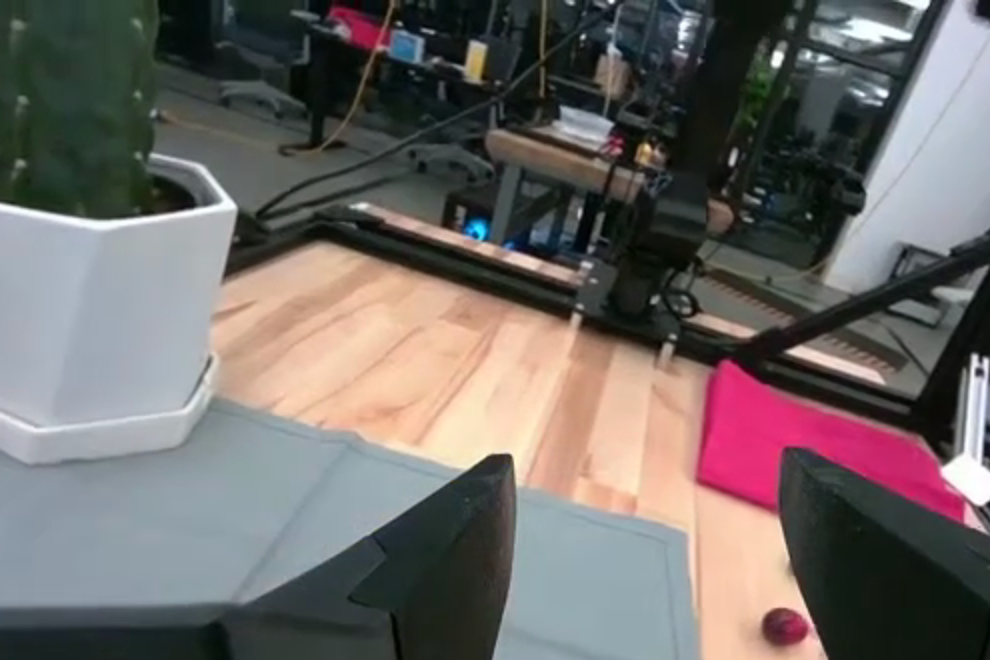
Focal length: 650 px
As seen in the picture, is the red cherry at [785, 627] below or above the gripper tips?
below
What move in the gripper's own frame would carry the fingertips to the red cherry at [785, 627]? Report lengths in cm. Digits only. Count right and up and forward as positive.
(+10.4, -21.0, +20.0)
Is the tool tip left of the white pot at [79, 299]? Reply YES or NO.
NO
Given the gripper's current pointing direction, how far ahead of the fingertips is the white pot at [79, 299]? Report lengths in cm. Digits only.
19.1
